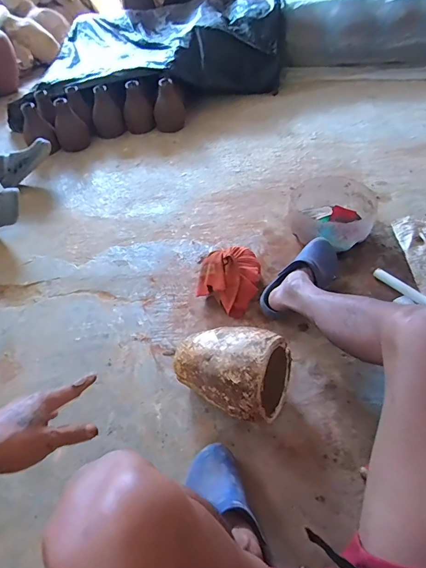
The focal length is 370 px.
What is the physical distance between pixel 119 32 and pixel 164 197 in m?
1.334

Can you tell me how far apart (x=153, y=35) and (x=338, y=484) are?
2.200 meters

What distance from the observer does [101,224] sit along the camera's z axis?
4.208ft

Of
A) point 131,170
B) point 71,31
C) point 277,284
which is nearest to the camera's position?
point 277,284

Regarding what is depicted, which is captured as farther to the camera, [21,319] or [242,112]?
[242,112]

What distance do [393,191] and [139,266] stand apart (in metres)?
0.899

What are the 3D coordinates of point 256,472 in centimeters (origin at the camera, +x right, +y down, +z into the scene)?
(8.3, 36.4, 70.7)

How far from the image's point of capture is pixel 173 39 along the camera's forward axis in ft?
6.041

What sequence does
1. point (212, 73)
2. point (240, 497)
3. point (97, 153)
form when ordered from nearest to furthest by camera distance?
point (240, 497) < point (97, 153) < point (212, 73)

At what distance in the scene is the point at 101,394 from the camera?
2.745ft

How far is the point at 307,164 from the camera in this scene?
1.432 metres

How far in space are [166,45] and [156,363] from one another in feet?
5.413

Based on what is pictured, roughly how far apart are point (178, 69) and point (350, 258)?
130.7 centimetres

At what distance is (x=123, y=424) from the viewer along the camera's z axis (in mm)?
798

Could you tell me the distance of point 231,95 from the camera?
198.7 centimetres

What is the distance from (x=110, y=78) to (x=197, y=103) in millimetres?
493

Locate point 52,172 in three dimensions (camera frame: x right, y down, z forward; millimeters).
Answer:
(-684, -475, 1563)

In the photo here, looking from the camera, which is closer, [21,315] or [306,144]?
[21,315]

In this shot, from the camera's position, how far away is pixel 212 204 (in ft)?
4.312

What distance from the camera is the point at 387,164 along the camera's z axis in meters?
1.378

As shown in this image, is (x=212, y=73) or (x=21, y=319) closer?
(x=21, y=319)

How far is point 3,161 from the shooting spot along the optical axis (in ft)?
4.681

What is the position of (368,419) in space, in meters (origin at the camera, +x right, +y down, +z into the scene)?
(0.307, 0.268, 0.733)
